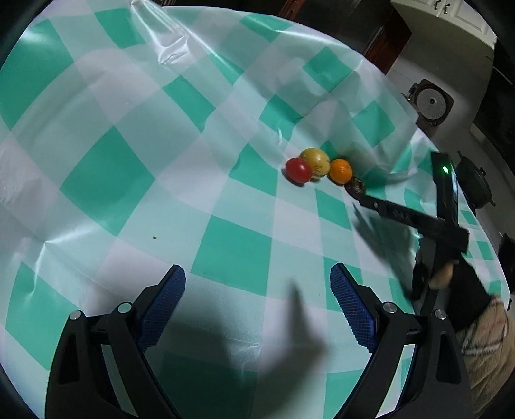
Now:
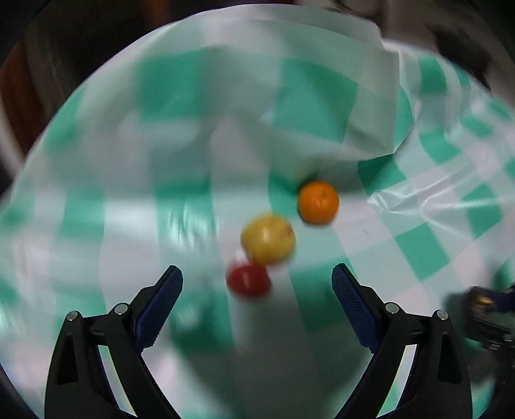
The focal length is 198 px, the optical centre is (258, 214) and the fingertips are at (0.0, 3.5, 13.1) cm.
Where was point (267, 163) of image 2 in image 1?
[330, 135]
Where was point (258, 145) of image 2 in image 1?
[336, 122]
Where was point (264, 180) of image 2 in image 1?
[321, 141]
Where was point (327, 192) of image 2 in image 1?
[349, 168]
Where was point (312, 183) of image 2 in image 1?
[344, 160]
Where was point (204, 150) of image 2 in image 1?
[314, 104]
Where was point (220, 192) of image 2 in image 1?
[299, 128]
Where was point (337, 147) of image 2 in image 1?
[369, 148]
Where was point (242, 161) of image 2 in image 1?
[321, 124]
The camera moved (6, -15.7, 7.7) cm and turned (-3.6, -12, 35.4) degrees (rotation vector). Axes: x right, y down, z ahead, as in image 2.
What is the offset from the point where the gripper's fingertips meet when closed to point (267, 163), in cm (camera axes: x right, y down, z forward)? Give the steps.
Match in image 1: (330, 135)
Lens distortion: too large to triangulate
Depth ≈ 17.1 cm
Right of the camera = (x − centre x) × depth ÷ focal length = (267 − 258) × 17.1 ÷ 198 = 0.8 cm
Down from the camera = (y − centre y) × depth ÷ focal length = (163 − 214) × 17.1 ÷ 198 = -4.4 cm
From the fingertips = (right, down, depth) − fingertips = (0.8, -4.4, 17.1) − (0.0, 3.5, 13.1) = (0.8, -7.9, 4.0) cm
Between the fingers? no
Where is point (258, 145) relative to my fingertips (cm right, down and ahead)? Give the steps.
Match in image 1: (336, 122)
Lens distortion: too large to triangulate
Depth ≈ 15.2 cm
Right of the camera ≈ 0.0 cm
Down from the camera ≈ -5.5 cm
From the fingertips = (right, down, depth) − fingertips = (0.0, -5.5, 15.2) − (0.0, 3.5, 13.1) = (0.0, -9.0, 2.1) cm
Between the fingers? no
